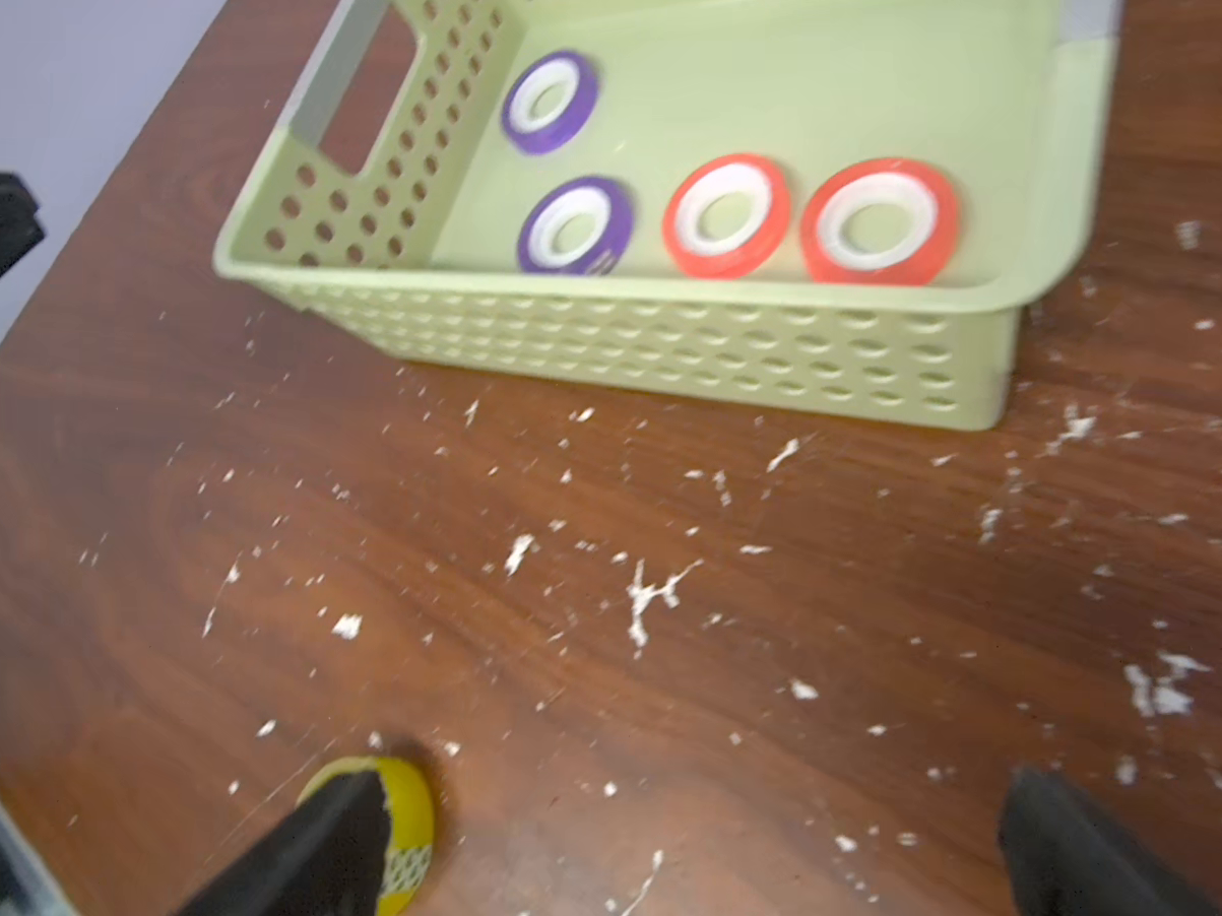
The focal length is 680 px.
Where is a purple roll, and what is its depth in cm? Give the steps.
Position in the image: (557, 85)
Opposite edges: (512, 141), (589, 64)
Size in the image = √((589 - 512)² + (141 - 64)²) = 109 px
Real size ≈ 5.3 cm
Depth = focal length × real size / size in the image = 680 × 5.3 / 109 = 33.1 cm
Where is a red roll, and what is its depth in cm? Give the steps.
Position in the image: (882, 183)
Opposite edges: (801, 221), (960, 221)
Size in the image = 960 - 801 = 159 px
Real size ≈ 5.5 cm
Depth = focal length × real size / size in the image = 680 × 5.5 / 159 = 23.5 cm
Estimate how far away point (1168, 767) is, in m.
0.168
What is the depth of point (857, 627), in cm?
20.8
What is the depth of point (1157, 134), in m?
0.229
